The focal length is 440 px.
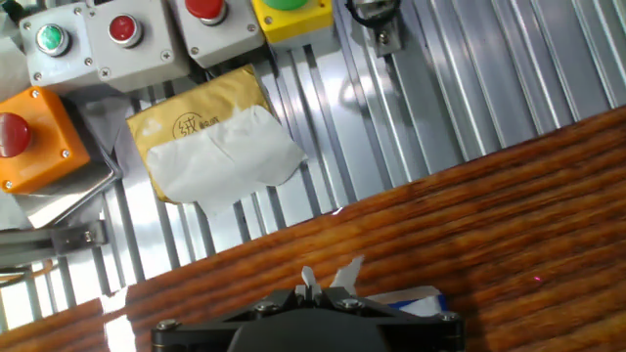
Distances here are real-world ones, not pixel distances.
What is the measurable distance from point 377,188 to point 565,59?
23.2cm

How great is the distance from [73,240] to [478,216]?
0.401 m

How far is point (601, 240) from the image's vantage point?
430 millimetres

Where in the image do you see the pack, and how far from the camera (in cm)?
(416, 300), 39.9 cm

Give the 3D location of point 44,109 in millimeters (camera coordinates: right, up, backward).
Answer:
(-247, 57, -404)

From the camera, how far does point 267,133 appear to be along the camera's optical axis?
16.12 inches

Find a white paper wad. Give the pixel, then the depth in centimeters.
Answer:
(230,155), 41.0 centimeters

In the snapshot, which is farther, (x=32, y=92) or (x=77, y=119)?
(x=77, y=119)

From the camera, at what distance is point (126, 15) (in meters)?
0.397

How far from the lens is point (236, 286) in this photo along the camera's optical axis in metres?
0.453

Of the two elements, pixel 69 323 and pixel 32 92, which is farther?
pixel 69 323

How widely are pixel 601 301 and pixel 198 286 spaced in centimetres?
39.6

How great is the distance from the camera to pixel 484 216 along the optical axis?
1.448 ft

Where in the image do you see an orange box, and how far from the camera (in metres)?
[35,137], 0.402 metres

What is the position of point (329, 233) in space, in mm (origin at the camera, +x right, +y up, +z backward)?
(13, -63, -451)

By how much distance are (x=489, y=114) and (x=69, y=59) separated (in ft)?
1.344

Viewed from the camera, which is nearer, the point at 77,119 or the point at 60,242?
the point at 60,242

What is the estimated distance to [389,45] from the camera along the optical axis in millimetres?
463

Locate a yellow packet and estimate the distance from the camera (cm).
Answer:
(186,111), 41.6 cm

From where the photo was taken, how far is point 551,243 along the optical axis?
434 millimetres

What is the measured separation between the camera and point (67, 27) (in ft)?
1.355
